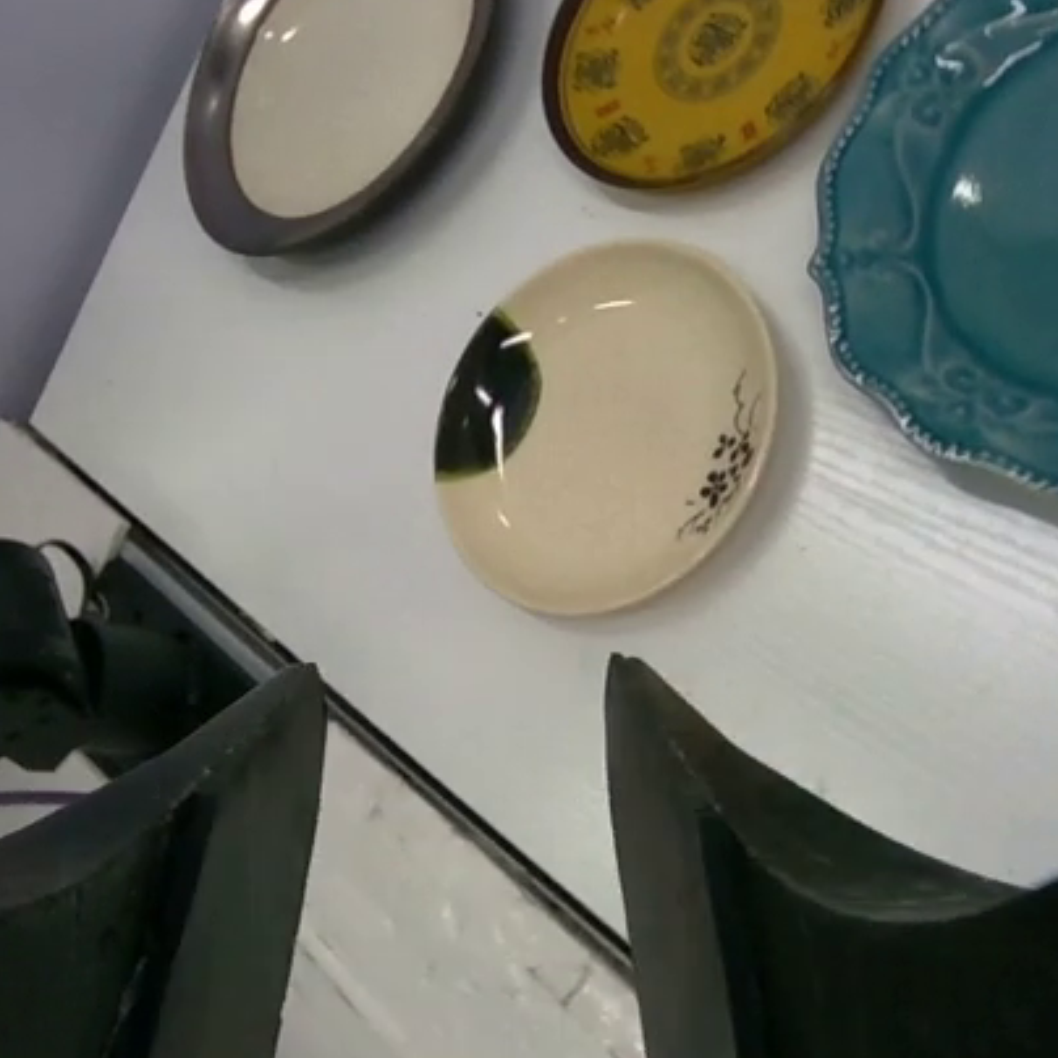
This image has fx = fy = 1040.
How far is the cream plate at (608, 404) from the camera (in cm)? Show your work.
Physical size ≈ 15.0 cm
Opposite edges: (604, 244), (604, 608)
Size in pixels = 608 - 244 = 364 px
Depth = focal length × physical size / size in pixels = 1040 × 15.0 / 364 = 42.9 cm
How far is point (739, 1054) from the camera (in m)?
0.070
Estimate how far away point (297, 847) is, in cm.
12.8
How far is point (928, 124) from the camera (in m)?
0.348
